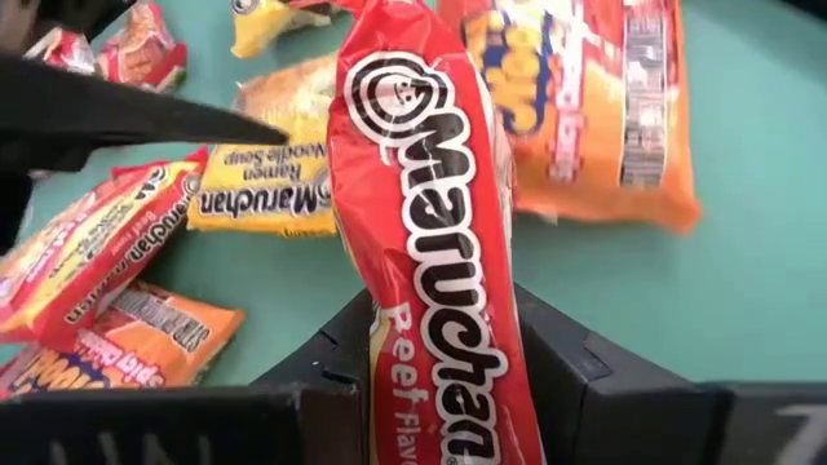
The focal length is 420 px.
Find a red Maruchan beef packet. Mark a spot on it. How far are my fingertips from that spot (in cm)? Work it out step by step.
Where the fingertips would meet: at (453, 305), depth ~ 10.9 cm
Red Maruchan beef packet: at (420, 163), depth ~ 6.7 cm
Forward = object depth - fingertip depth = 6.7 - 10.9 = -4.2 cm
Right of the fingertips ~ -0.9 cm
Down from the fingertips ~ -3.0 cm
Straight-line distance = sqrt(forward**2 + right**2 + down**2) = sqrt((-4.2)**2 + (-0.9)**2 + (-3.0)**2) = 5.2 cm
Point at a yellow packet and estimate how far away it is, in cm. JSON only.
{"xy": [262, 194], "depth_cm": 21.1}
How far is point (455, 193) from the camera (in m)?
0.065
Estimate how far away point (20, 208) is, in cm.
14.5
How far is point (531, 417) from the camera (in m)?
0.063
